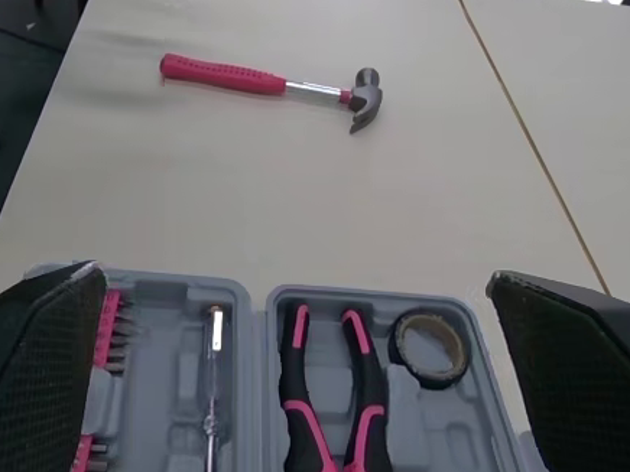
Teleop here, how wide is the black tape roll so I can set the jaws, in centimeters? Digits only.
4.3
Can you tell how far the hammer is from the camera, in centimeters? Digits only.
45.0
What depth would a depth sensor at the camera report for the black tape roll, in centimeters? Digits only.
31.4
